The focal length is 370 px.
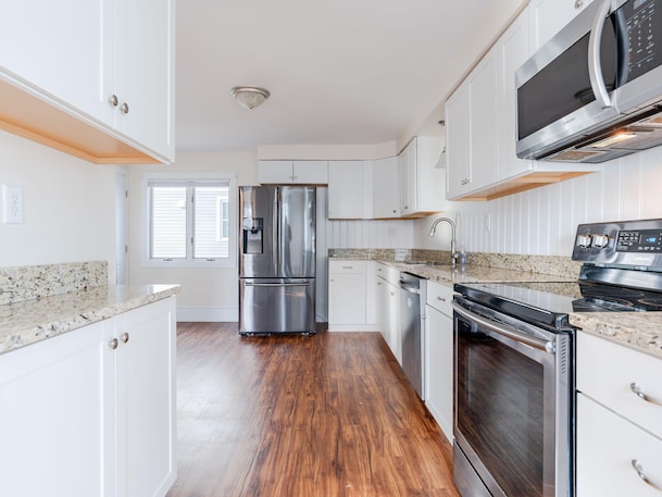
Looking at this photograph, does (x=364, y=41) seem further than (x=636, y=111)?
Yes

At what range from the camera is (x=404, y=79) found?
2.90 meters

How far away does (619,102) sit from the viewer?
1.07 m

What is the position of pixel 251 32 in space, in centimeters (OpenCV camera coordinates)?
(-48, -131, 224)

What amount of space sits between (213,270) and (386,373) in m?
3.03

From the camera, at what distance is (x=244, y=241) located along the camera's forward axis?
4269mm

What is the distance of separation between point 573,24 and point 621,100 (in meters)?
0.43

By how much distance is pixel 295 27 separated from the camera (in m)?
2.20

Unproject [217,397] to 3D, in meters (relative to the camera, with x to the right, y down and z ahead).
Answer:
(-0.78, 1.02, 2.55)

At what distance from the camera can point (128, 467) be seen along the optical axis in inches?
45.2

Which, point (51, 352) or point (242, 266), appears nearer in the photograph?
point (51, 352)

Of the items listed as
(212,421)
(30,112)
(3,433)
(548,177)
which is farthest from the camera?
(212,421)

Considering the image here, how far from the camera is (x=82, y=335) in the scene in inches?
36.7

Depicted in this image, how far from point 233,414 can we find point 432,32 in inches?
103

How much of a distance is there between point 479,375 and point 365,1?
1.91 meters

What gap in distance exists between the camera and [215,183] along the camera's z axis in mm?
5107

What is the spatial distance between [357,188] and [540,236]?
114 inches

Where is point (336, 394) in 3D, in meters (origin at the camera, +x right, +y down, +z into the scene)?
(0.04, 1.02, 2.62)

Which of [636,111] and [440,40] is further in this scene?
[440,40]

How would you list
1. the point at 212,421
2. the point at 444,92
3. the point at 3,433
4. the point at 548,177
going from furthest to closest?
the point at 444,92 → the point at 212,421 → the point at 548,177 → the point at 3,433

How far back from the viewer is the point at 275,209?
169 inches

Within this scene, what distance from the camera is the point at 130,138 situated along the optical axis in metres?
1.26

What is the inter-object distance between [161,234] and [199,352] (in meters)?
2.20
